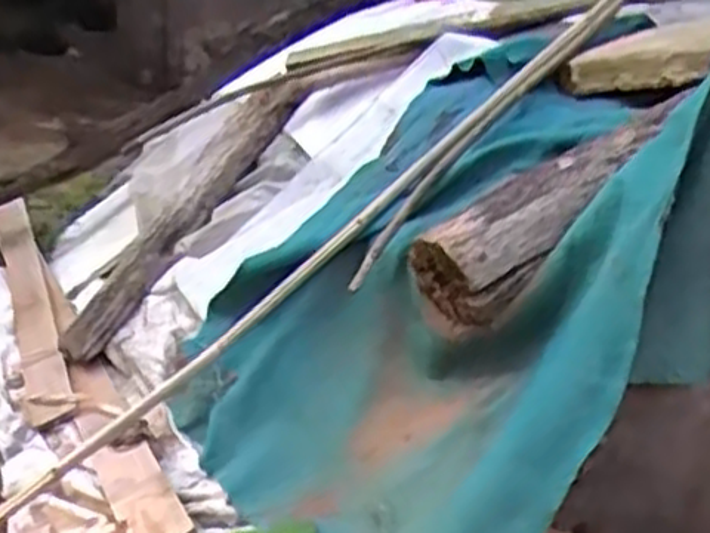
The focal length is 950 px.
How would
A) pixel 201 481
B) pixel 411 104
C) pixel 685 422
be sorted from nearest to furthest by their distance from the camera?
pixel 685 422, pixel 201 481, pixel 411 104

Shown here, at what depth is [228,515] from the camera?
1.256 m

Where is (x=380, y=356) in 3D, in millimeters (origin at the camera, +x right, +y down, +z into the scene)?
(36, 125, 1323)

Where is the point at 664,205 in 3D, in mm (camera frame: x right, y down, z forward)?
(338, -67, 1036)

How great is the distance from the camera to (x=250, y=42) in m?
2.042

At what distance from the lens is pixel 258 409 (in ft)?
4.468

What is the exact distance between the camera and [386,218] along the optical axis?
133.3 cm

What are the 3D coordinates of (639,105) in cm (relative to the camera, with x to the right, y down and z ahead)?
(40.0, -22.5, 133.4)

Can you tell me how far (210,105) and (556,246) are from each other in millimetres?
1001

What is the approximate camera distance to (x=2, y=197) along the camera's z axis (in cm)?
207.3

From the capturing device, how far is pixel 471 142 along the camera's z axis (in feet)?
4.706

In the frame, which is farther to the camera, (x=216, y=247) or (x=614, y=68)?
(x=216, y=247)

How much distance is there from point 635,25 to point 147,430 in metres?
0.975

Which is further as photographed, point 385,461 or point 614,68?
point 614,68

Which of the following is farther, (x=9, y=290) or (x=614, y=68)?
(x=9, y=290)

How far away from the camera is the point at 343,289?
1340 millimetres

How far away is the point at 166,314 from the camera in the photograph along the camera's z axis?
156.3 cm

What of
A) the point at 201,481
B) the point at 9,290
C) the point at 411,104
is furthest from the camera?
the point at 9,290

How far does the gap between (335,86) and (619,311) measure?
854mm

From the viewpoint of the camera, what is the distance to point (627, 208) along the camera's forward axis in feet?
3.611

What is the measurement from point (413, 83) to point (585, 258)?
56.3 centimetres

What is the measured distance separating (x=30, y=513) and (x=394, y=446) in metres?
0.509

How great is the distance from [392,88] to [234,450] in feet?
2.201
